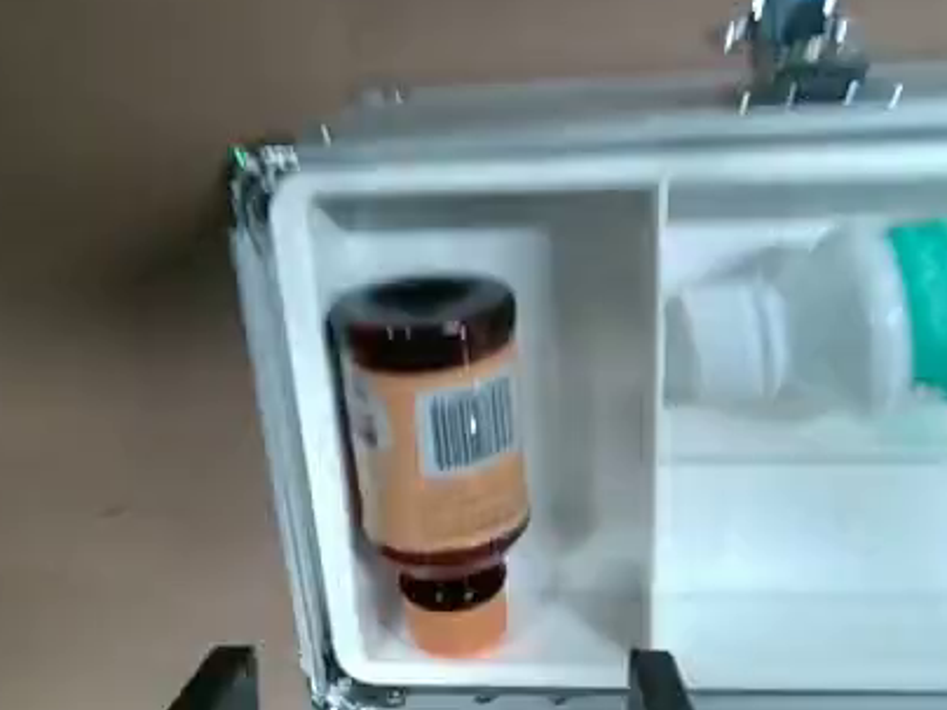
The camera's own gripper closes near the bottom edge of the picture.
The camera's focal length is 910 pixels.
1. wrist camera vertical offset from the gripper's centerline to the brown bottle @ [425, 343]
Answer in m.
0.054 up
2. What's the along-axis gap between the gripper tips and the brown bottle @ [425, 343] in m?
0.059
